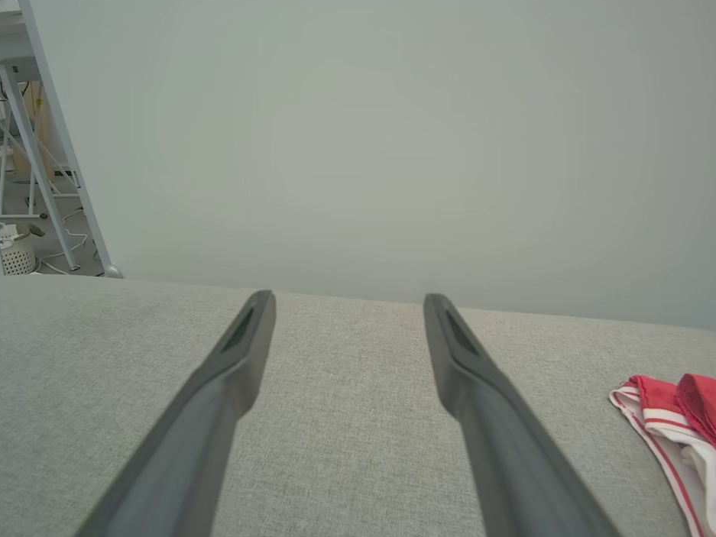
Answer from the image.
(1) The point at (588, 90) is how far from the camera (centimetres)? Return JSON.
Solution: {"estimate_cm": 47.5}
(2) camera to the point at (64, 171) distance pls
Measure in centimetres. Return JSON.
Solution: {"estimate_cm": 263.5}
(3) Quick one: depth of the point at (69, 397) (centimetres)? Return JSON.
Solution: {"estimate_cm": 29.0}
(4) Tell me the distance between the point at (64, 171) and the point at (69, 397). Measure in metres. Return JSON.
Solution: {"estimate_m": 3.165}
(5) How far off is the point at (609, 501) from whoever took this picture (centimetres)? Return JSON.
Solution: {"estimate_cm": 22.5}
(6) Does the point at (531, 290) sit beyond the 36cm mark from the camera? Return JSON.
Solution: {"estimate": true}
